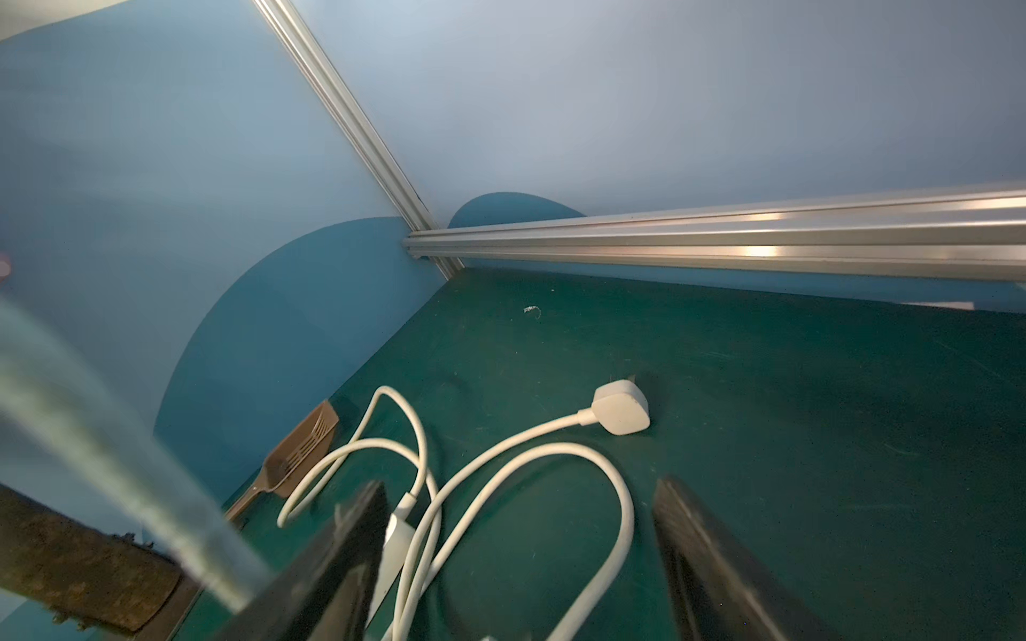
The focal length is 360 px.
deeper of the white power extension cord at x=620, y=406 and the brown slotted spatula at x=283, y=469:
brown slotted spatula
